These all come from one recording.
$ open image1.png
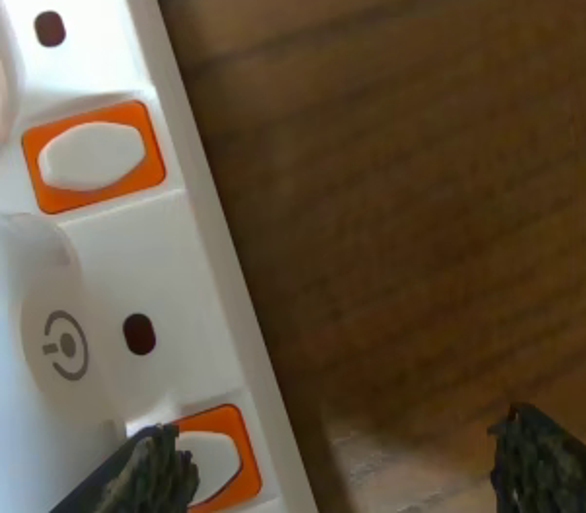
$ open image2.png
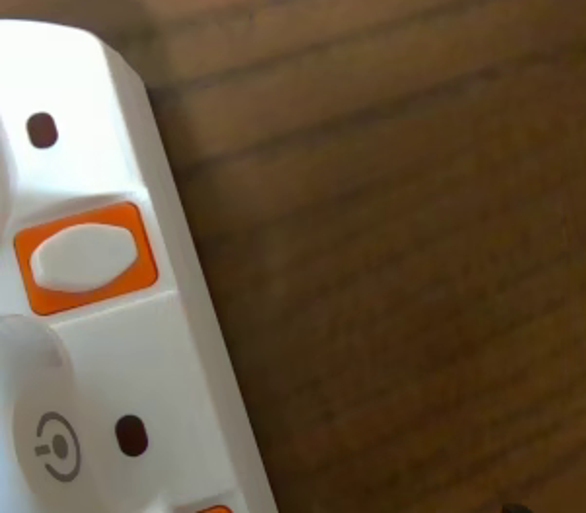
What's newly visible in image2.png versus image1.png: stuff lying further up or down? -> Up
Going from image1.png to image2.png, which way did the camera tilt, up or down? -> Up
